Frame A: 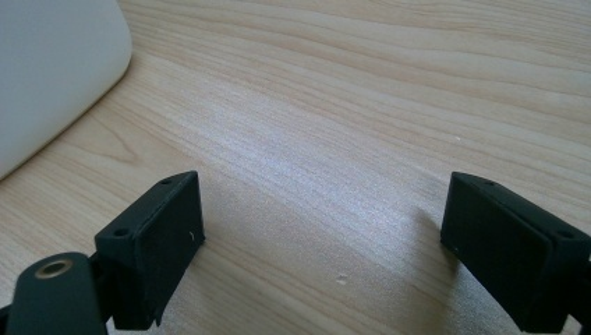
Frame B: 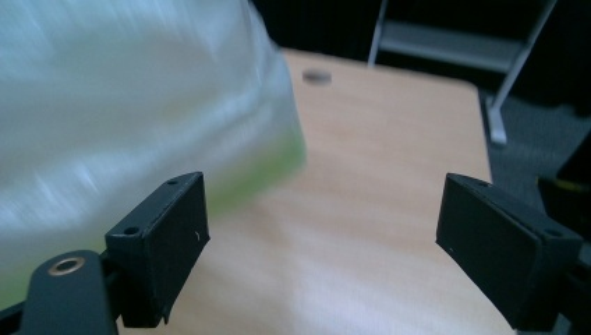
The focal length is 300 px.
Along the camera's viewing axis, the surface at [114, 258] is 62mm out.
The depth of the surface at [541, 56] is 1589mm.
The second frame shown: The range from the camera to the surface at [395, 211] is 280mm.
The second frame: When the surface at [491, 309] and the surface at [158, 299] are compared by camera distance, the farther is the surface at [491, 309].
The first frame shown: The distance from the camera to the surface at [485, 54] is 143mm.
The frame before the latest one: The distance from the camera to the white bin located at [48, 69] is 120mm.
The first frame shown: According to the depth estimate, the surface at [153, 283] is 65mm from the camera.
